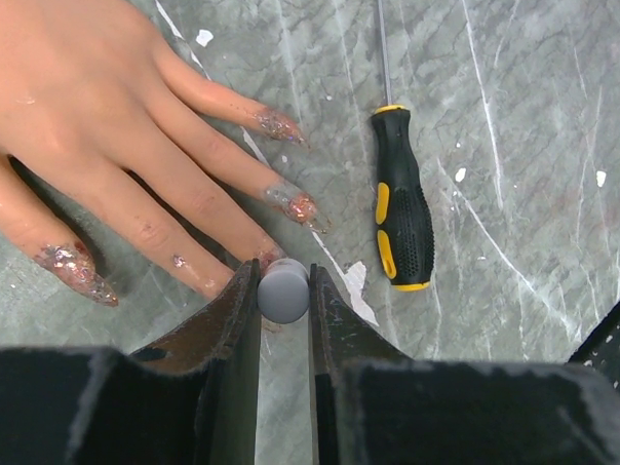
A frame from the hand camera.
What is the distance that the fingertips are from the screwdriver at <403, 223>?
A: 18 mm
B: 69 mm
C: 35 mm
B
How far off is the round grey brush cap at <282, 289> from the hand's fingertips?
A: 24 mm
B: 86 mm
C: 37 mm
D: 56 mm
A
